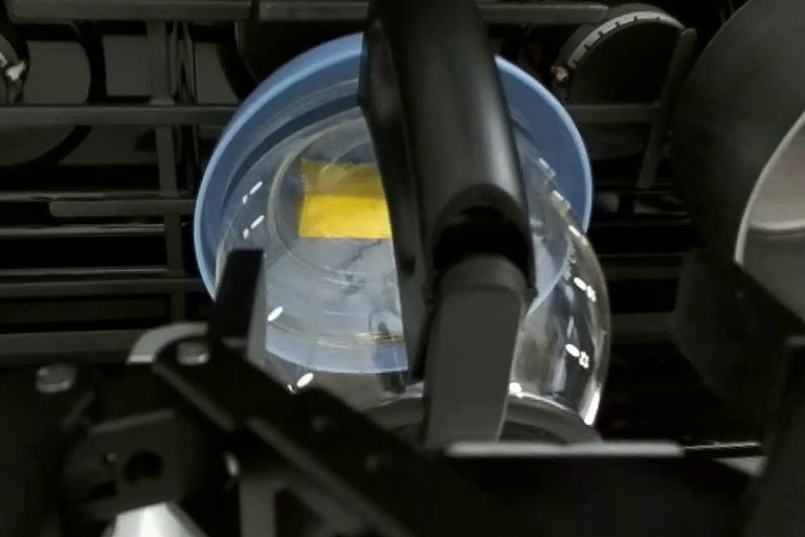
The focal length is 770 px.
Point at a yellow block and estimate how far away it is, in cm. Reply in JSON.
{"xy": [345, 215], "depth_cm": 36.2}
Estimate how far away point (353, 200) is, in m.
0.36
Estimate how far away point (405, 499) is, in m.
0.08
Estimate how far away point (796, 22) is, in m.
0.32
